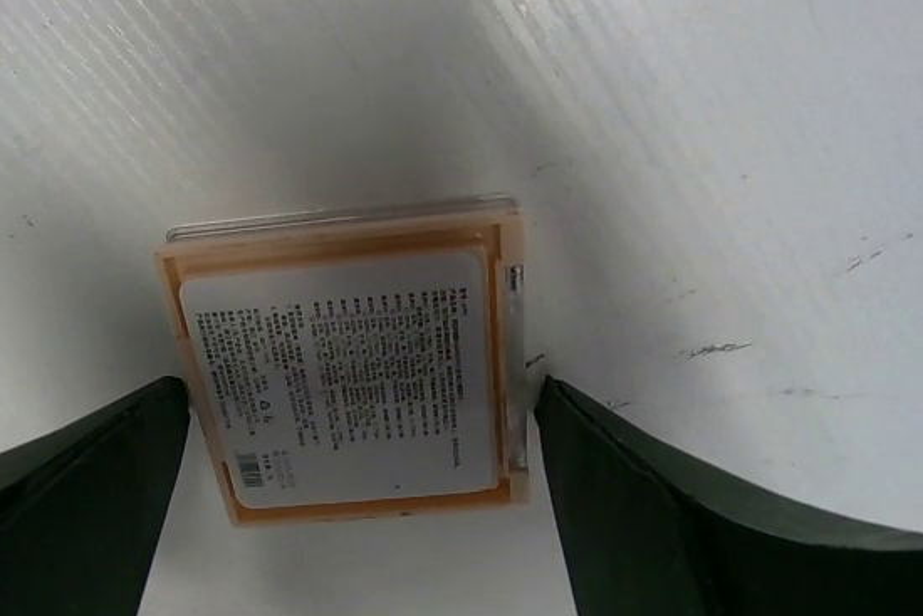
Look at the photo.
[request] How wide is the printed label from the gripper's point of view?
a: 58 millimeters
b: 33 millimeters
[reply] a
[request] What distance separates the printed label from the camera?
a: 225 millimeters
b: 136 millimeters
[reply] b
